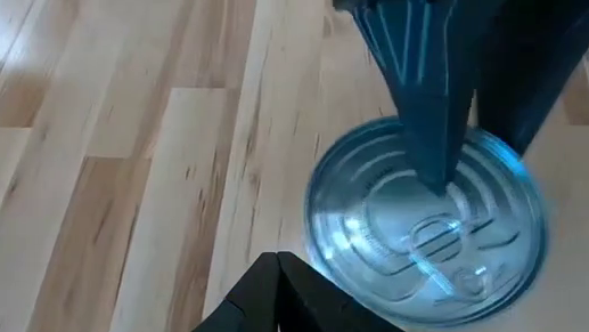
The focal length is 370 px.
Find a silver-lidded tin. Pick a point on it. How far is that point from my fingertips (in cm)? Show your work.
Where the fingertips would meet: pixel (280, 271), depth: about 11.0 cm
Silver-lidded tin: pixel (434, 258), depth: about 13.1 cm
Ahead = object depth - fingertip depth = 13.1 - 11.0 = 2.1 cm
Right of the fingertips: about 5.7 cm
Down from the fingertips: about 0.0 cm
Straight-line distance = sqrt(ahead^2 + right^2 + down^2) = sqrt(2.1^2 + 5.7^2 + 0.0^2) = 6.1 cm
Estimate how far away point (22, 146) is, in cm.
22.7
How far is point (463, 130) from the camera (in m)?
0.131
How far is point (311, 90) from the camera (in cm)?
20.7
